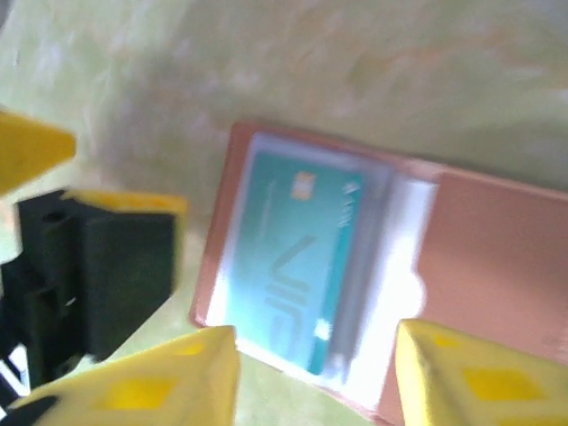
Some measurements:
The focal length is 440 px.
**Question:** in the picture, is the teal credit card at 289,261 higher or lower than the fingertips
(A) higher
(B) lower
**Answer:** A

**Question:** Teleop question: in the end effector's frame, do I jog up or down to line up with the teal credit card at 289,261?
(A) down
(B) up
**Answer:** A

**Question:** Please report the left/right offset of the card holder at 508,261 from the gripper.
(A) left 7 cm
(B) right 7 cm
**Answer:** B

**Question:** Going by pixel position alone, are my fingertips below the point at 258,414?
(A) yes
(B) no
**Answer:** B

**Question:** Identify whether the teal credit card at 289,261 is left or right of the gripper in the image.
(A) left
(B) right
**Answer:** A

